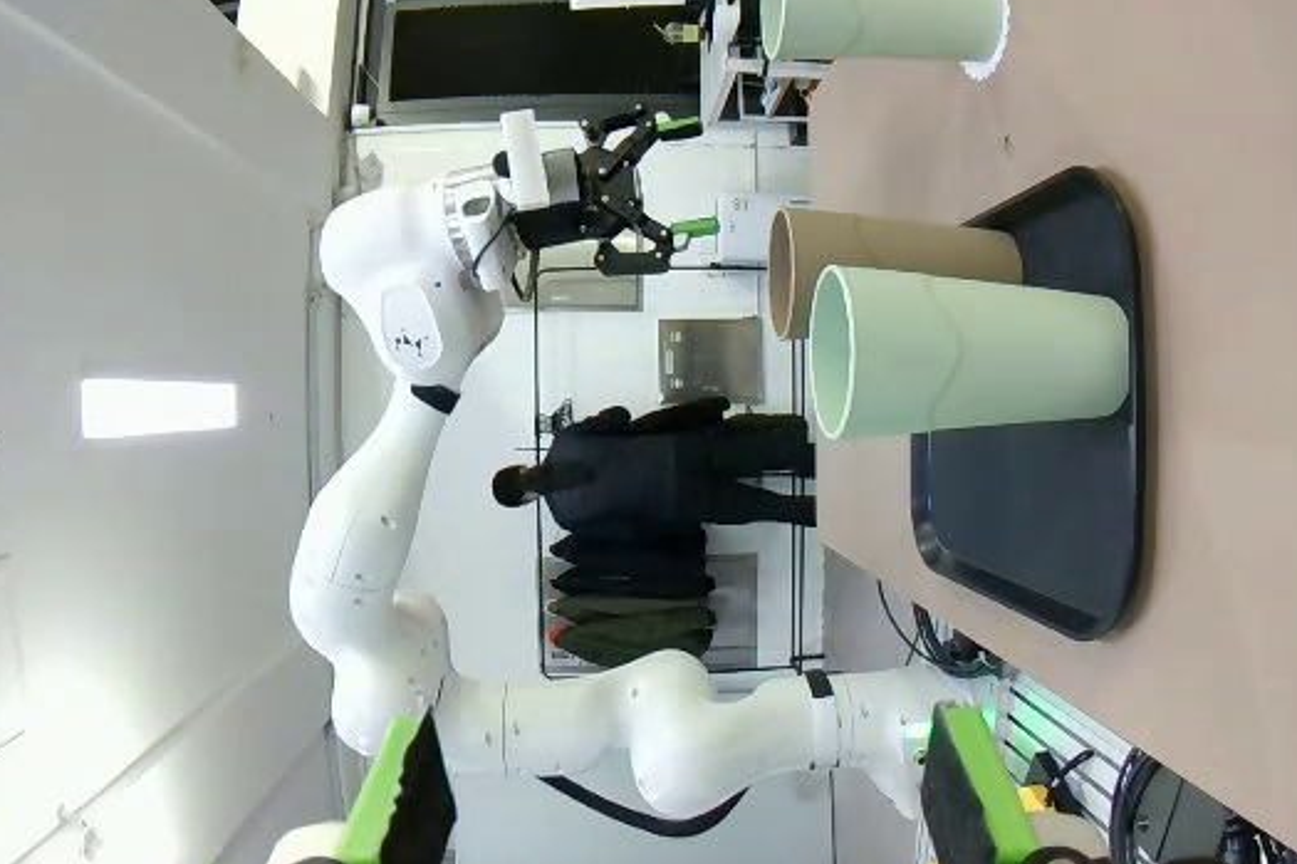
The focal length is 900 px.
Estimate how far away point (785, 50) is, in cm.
53.9
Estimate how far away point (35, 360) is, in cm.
201.1
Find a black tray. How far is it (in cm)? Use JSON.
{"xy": [1023, 511], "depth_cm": 55.4}
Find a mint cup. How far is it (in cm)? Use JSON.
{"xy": [914, 352], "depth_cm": 39.7}
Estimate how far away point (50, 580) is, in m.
2.040
